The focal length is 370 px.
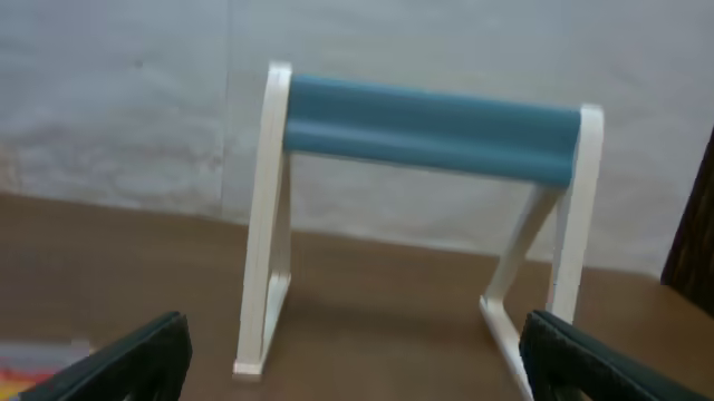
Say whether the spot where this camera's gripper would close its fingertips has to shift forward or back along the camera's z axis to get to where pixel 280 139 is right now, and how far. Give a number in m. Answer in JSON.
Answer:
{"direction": "forward", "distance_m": 0.207}

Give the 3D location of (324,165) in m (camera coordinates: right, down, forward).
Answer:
(-0.051, -0.063, 0.602)

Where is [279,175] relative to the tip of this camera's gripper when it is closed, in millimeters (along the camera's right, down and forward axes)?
(-67, -55, 222)

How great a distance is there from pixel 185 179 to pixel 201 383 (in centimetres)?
38.2

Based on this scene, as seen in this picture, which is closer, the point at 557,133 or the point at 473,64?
the point at 557,133

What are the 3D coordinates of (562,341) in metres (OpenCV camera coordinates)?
(0.046, 0.030, 0.080)

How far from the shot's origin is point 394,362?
37.9 cm

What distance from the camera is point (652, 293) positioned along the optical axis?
581 millimetres

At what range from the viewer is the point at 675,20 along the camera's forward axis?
1.719 ft

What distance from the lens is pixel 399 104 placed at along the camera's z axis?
12.58 inches

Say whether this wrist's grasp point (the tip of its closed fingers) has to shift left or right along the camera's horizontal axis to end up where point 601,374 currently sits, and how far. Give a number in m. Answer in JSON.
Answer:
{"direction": "right", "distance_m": 0.046}

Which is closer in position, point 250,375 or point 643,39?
point 250,375

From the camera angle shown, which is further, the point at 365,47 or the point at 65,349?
the point at 365,47

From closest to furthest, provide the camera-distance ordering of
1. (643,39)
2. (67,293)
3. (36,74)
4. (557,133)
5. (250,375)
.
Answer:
(557,133)
(250,375)
(67,293)
(643,39)
(36,74)

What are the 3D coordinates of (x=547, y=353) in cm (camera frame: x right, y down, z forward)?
(4.6, 3.6, 8.6)

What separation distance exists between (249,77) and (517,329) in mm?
520

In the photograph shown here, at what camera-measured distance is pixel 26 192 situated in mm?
626

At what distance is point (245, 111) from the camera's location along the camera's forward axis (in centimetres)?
57.9

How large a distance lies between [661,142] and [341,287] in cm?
55.5

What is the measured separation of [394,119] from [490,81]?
1.025 ft

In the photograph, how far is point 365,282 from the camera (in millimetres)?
508

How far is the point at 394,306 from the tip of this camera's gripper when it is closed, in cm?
38.3

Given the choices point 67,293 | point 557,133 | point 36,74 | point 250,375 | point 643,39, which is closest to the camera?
point 557,133

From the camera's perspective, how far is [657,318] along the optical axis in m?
0.517

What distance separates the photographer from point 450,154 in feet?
1.058

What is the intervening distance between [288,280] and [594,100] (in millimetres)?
532

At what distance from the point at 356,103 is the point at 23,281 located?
17.13 inches
